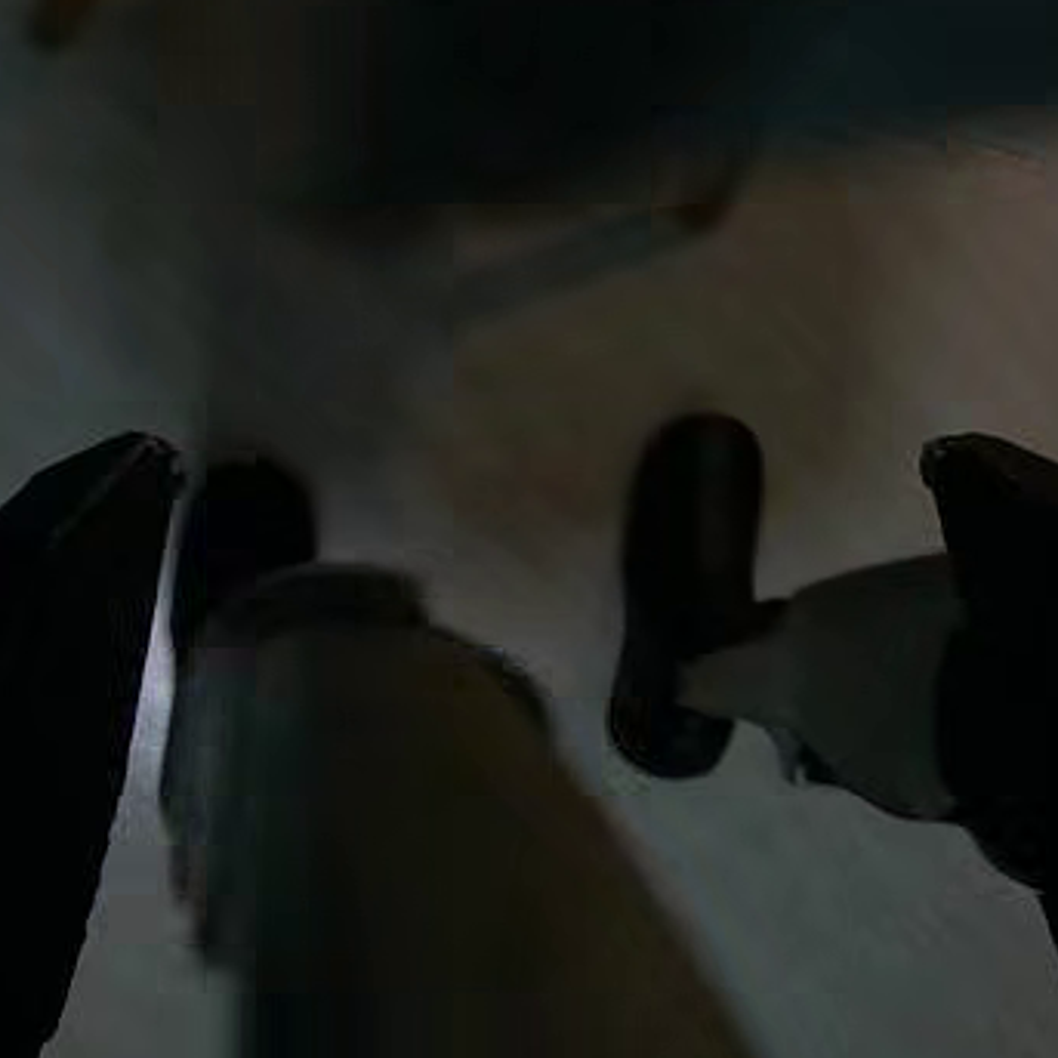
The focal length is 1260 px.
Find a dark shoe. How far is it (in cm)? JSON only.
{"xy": [695, 488], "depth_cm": 62.6}
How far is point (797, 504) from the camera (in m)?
0.646
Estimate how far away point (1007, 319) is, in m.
0.682
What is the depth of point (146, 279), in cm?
58.9
